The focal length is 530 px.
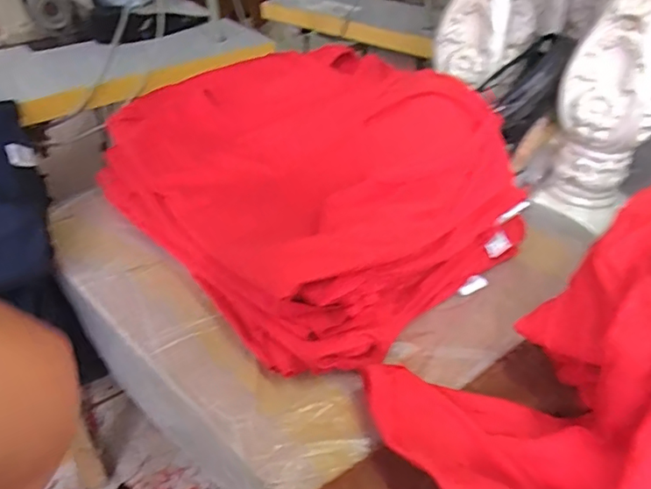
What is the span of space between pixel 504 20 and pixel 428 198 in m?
0.33

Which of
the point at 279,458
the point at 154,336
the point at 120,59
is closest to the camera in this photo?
the point at 279,458

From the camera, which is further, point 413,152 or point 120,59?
point 120,59

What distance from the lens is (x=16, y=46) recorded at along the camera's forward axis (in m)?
0.98

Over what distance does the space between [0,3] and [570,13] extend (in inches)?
37.96

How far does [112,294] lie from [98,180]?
0.25 m

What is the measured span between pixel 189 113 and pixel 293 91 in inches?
5.73

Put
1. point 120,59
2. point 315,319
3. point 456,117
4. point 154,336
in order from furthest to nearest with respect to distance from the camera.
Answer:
point 120,59, point 456,117, point 154,336, point 315,319

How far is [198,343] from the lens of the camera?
546 mm

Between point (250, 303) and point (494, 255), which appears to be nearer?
point (250, 303)

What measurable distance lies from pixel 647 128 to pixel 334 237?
1.516 ft

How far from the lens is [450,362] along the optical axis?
0.53 meters

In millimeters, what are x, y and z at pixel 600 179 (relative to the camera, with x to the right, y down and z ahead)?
(380, -90, 737)

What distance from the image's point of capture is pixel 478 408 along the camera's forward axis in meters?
0.47

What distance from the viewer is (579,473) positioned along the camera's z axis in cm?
41.3

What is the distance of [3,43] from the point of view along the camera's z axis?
3.184ft

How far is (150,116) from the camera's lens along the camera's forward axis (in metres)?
0.74

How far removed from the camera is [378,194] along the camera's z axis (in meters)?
0.57

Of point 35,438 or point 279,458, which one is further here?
point 279,458

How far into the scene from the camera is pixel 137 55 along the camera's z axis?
3.306 feet

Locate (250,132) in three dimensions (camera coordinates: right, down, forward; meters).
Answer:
(-0.099, -0.148, 0.707)

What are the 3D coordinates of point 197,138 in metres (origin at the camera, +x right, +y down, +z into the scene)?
(-0.171, -0.142, 0.714)

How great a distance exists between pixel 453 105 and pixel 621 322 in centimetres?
33.0
